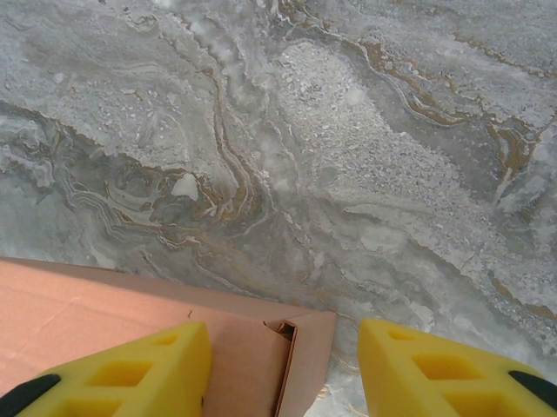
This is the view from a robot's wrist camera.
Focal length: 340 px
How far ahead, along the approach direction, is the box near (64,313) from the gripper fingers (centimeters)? The box near (64,313) is 1.7 cm ahead.
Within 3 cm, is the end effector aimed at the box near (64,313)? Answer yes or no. no
